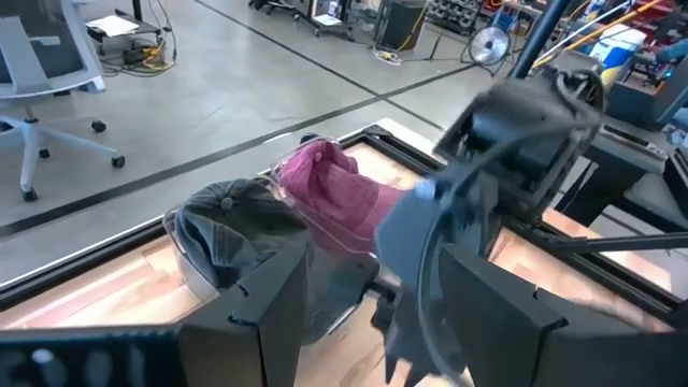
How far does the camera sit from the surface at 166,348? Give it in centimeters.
3.5cm
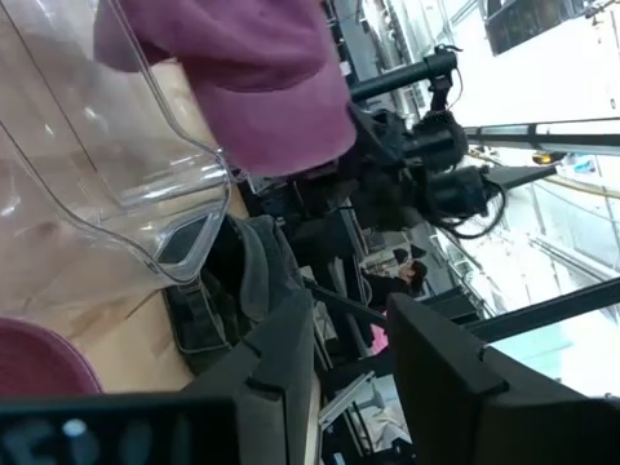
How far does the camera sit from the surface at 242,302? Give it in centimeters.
42.7cm
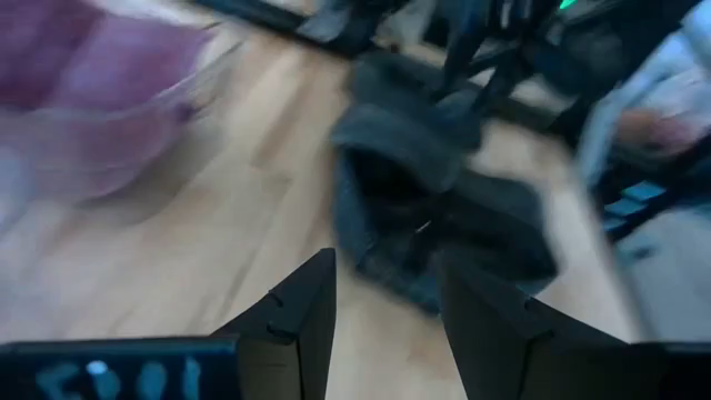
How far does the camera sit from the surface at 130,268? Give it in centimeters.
24.5cm
